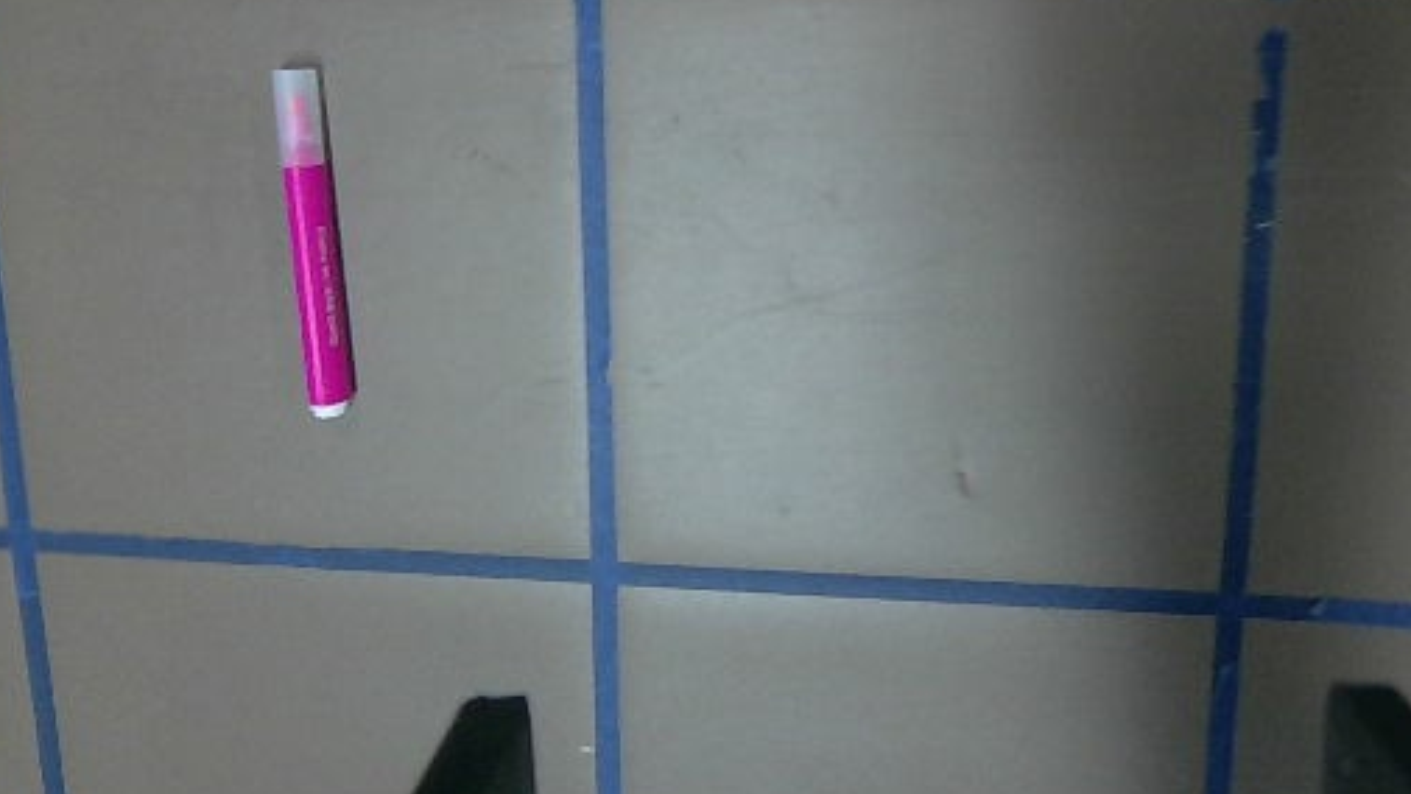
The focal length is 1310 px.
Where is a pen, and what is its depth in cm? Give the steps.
Location: (314, 244)
Opposite edges: (295, 65), (335, 415)
Size in pixels = sqrt((335 - 295)^2 + (415 - 65)^2) = 352 px
Real size ≈ 13.2 cm
Distance from the camera = focal length * real size / size in pixels = 1310 * 13.2 / 352 = 49.1 cm
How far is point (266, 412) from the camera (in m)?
0.511
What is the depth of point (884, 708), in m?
0.520
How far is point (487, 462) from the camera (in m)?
0.509
